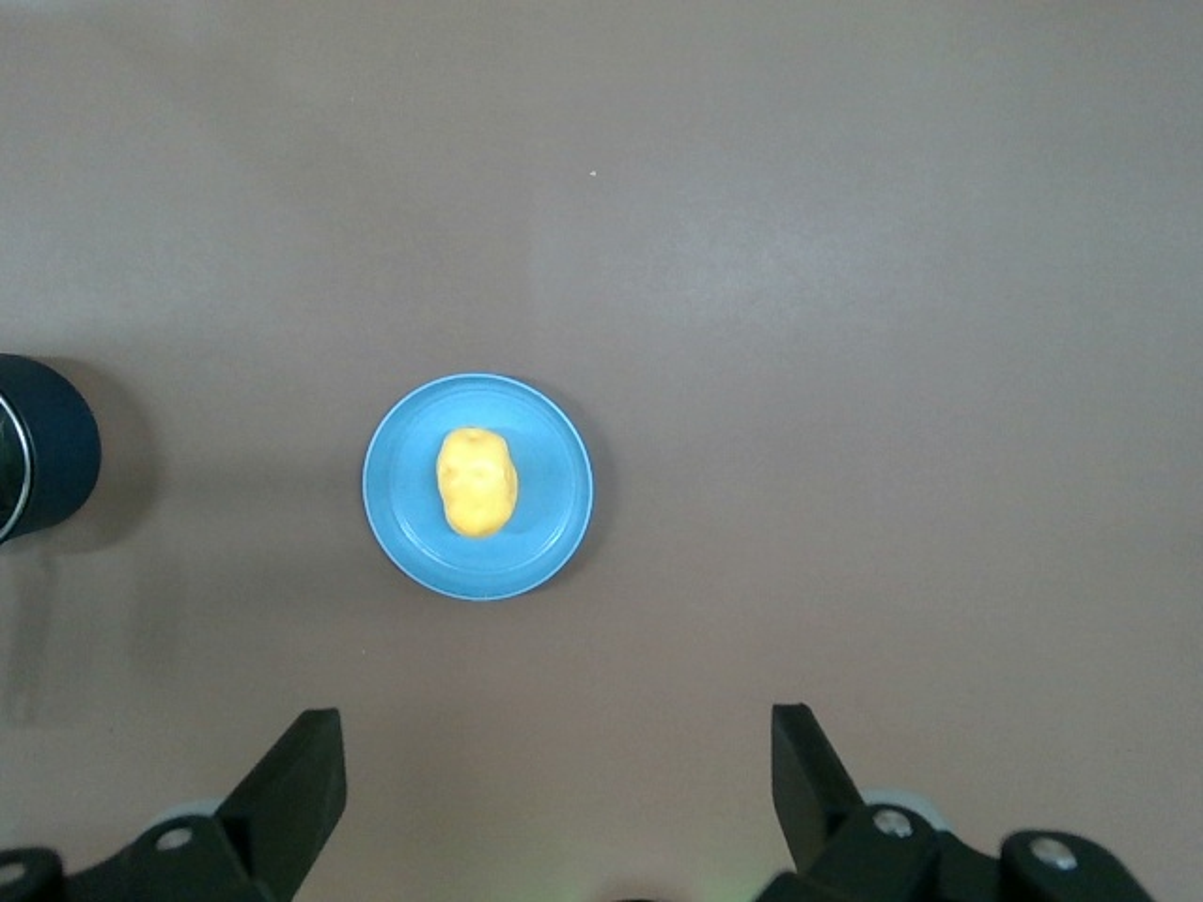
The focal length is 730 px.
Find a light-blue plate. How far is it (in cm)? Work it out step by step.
Position in the image: (495, 568)
Edges: (397, 405), (559, 567)
Size in the image = √((559 − 397)² + (567 − 405)²) = 229 px
Physical size ≈ 19.6 cm
Distance from the camera = focal length × physical size ÷ size in the image = 730 × 19.6 ÷ 229 = 62.5 cm
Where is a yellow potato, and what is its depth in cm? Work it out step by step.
Position in the image: (478, 478)
Edges: (465, 427), (490, 535)
Size in the image = √((490 − 465)² + (535 − 427)²) = 111 px
Physical size ≈ 9.0 cm
Distance from the camera = focal length × physical size ÷ size in the image = 730 × 9.0 ÷ 111 = 59.2 cm
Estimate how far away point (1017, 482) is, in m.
0.632
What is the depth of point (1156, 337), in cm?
61.3
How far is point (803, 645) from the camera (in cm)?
65.7
